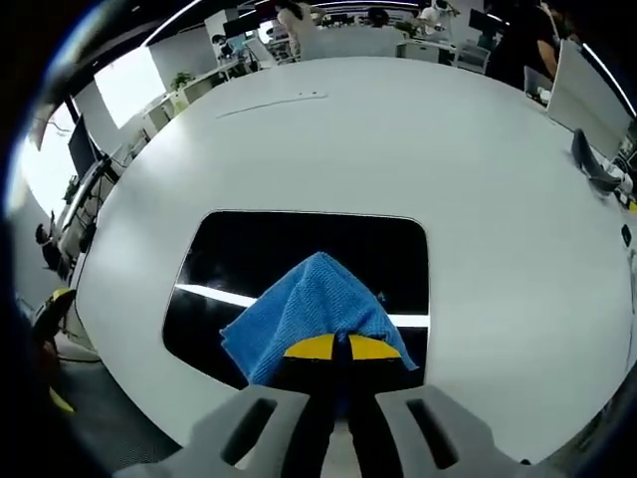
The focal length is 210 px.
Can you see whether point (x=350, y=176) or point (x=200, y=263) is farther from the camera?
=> point (x=350, y=176)
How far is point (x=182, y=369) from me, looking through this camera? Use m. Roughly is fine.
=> about 0.13 m
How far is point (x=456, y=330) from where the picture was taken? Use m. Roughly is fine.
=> about 0.12 m
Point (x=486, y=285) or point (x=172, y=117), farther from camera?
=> point (x=172, y=117)
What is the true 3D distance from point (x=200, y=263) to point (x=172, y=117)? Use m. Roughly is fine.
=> about 4.92 m
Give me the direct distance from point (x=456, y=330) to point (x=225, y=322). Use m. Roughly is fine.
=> about 0.17 m
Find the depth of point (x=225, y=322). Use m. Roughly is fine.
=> about 0.14 m
